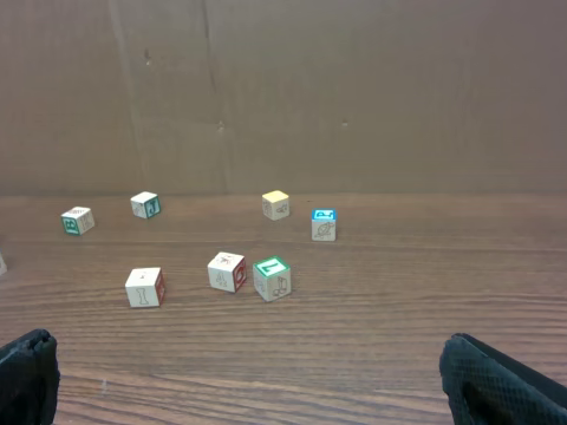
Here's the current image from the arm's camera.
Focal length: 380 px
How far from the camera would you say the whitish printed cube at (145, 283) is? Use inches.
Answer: 15.3 in.
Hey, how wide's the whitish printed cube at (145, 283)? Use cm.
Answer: 3.9 cm.
